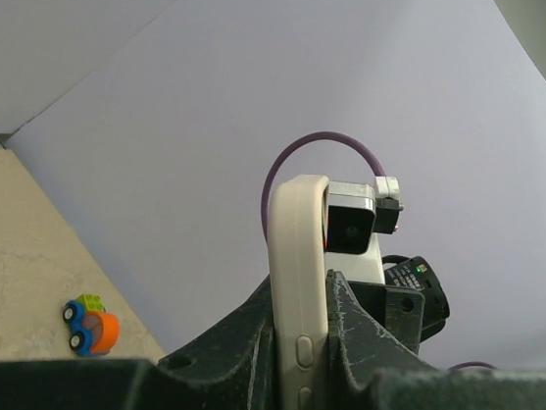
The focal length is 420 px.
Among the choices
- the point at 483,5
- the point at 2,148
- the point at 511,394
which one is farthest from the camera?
the point at 2,148

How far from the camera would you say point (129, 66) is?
866 millimetres

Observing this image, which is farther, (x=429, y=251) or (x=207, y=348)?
(x=429, y=251)

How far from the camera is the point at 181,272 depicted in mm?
858

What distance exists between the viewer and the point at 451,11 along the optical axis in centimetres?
76.0

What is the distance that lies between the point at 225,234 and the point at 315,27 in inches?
17.05

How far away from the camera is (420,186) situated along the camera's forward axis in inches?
30.51

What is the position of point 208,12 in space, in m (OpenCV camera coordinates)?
(-0.121, -0.371, 0.835)

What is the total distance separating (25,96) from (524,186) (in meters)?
0.942

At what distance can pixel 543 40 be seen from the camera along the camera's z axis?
190.2cm

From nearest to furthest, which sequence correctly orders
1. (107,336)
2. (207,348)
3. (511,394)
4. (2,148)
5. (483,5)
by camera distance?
(511,394)
(207,348)
(107,336)
(483,5)
(2,148)

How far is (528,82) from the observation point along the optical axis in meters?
0.740

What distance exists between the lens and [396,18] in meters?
0.776

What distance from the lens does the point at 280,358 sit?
9.7cm

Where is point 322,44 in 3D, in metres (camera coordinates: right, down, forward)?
(0.097, -0.306, 0.800)

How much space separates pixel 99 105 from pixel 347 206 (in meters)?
0.768

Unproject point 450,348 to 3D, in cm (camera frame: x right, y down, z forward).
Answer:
(34.1, 27.7, 76.8)

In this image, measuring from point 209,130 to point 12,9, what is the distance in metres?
0.339

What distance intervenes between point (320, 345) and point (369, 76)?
2.512 ft

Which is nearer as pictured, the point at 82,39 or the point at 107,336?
the point at 107,336

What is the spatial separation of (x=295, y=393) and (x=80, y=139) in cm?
89.5

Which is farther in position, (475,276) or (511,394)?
(475,276)

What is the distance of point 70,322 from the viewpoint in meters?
0.703
